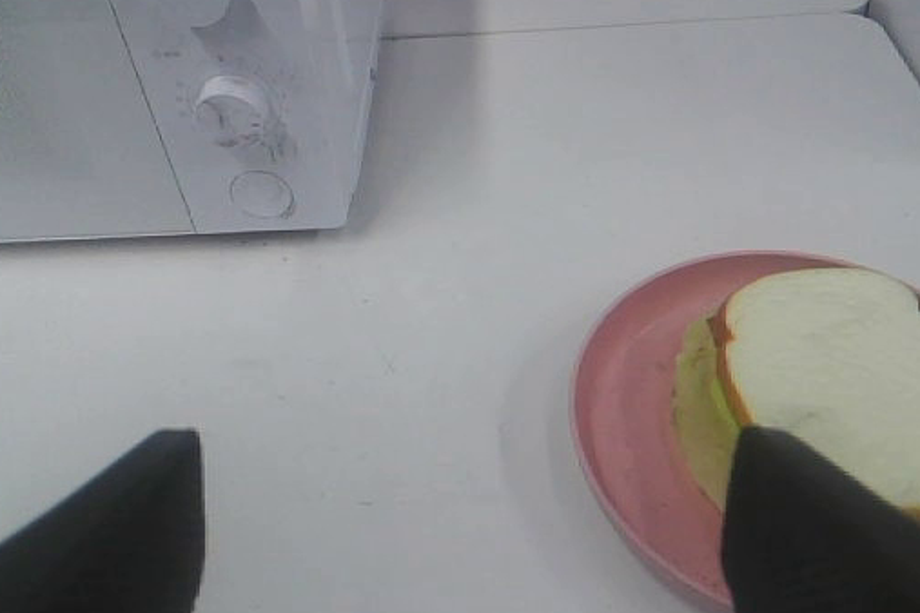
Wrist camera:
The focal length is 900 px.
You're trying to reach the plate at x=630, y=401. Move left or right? right
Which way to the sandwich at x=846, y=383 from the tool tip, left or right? right
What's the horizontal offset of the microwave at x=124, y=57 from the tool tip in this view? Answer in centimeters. 16.7 centimeters left
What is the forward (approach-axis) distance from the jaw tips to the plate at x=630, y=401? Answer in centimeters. around 29.3 centimeters
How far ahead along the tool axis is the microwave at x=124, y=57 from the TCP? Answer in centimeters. around 37.5 centimeters
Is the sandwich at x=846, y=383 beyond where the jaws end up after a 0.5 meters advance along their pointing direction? no
